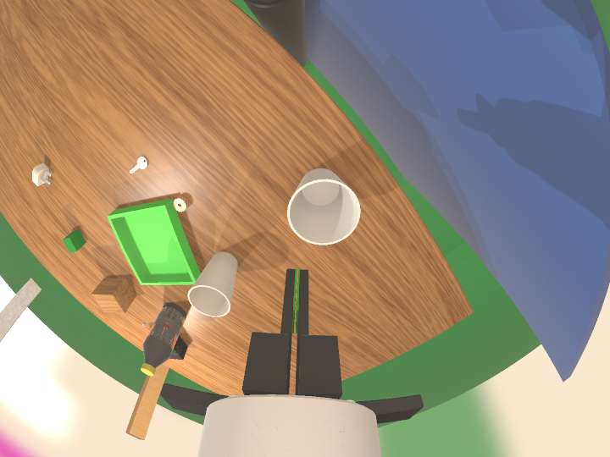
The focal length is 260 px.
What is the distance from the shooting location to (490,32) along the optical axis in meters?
0.098

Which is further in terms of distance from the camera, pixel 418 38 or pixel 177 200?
pixel 177 200

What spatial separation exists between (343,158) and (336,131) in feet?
0.138

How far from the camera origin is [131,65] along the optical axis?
281 millimetres

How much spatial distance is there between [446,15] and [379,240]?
362 millimetres

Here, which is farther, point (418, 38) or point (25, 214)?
point (25, 214)

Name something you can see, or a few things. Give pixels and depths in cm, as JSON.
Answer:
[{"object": "cup", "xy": [323, 208], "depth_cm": 39.3}, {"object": "bottle", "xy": [163, 337], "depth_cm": 44.4}, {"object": "key", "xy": [140, 164], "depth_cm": 36.3}, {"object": "block", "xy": [113, 294], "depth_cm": 44.5}, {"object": "tray", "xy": [155, 244], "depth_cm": 44.1}, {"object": "gear", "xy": [180, 203], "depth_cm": 38.8}]

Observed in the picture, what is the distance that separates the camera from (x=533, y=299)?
319mm

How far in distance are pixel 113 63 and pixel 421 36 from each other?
44.6cm

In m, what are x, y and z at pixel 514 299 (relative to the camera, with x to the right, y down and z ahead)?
(0.504, 0.170, 0.455)

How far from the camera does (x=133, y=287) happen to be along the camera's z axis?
50.9cm

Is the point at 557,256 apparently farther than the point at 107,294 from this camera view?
No

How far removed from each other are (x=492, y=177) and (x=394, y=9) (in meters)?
0.227

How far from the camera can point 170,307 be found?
513mm

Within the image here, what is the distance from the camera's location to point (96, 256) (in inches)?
18.37

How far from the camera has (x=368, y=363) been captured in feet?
2.099

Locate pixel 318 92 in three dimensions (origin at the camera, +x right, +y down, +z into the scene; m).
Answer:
(0.018, -0.187, 0.318)

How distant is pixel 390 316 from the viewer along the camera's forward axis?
1.763ft
